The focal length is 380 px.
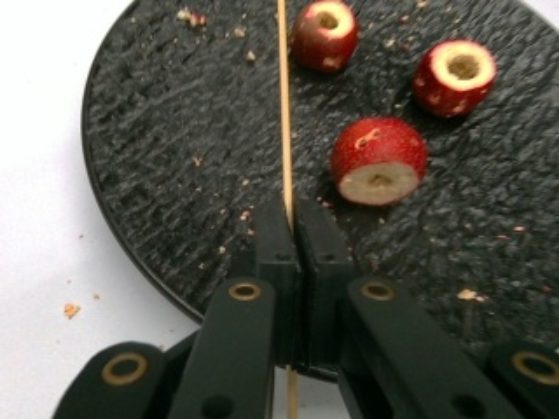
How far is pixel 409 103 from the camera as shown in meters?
0.17

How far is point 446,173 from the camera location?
0.15 metres

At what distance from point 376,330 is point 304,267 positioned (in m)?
0.03

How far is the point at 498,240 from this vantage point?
139mm

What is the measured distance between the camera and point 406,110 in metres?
0.17

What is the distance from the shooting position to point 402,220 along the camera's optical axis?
5.58 inches

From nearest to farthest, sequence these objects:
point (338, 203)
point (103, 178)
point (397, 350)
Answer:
point (397, 350) < point (103, 178) < point (338, 203)

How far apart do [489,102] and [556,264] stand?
0.248ft

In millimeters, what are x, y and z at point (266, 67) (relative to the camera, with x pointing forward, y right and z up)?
(166, -6, 62)

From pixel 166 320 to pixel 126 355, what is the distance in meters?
0.07

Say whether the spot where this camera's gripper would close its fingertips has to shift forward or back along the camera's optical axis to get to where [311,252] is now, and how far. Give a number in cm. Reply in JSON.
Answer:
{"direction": "back", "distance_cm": 3.2}

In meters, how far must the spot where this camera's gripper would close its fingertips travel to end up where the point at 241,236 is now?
0.02

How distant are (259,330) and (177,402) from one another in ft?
0.06

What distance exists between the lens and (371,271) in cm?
12.8

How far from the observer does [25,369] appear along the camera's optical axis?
0.11m

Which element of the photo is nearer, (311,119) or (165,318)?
(165,318)

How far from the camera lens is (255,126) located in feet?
0.49

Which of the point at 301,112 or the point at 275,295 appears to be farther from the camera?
the point at 301,112

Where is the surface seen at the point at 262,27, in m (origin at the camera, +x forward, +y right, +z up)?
(0.174, -0.008, 0.084)

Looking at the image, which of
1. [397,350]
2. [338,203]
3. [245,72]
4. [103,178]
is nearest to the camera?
[397,350]

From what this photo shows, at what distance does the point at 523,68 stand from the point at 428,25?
0.05 metres

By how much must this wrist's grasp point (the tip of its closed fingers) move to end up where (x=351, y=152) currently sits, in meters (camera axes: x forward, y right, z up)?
(0.013, 0.023, 0.026)

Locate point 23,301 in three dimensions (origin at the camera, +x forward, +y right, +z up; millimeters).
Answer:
(120, -85, -31)

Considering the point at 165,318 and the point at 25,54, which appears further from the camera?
the point at 25,54

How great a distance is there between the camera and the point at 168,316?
0.409 feet

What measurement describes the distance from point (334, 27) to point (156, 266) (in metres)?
0.12

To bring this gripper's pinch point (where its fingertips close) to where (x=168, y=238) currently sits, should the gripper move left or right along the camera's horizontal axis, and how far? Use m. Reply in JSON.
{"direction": "left", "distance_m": 0.035}
